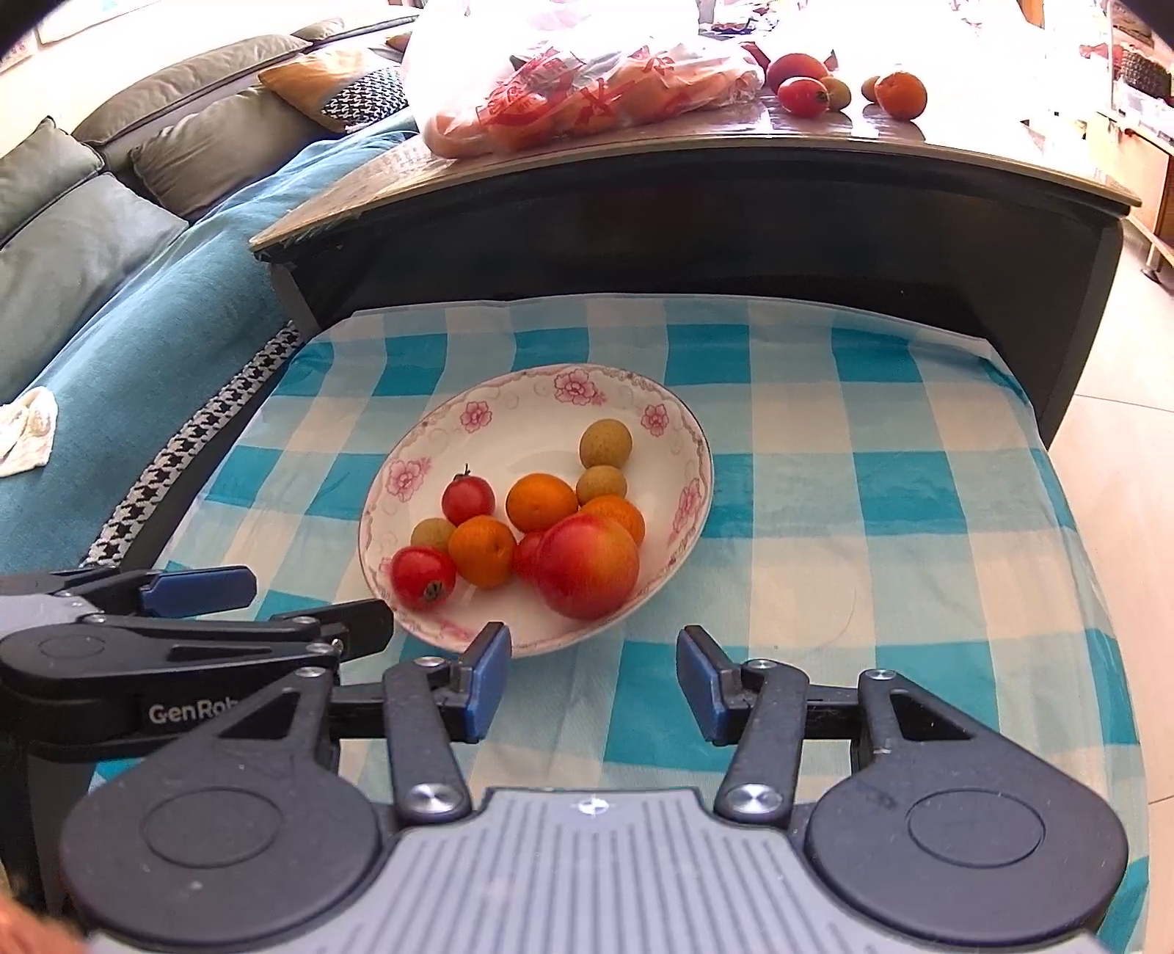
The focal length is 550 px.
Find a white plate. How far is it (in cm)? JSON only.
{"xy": [544, 412], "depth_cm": 32.1}
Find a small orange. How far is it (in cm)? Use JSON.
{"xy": [481, 551], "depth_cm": 24.3}
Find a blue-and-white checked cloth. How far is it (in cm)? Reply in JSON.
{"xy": [866, 470], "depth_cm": 26.1}
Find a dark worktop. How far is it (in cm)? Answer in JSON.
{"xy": [734, 147], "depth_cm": 23.7}
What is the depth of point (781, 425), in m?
0.295
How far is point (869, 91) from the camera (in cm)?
27.3
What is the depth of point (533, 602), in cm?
24.9
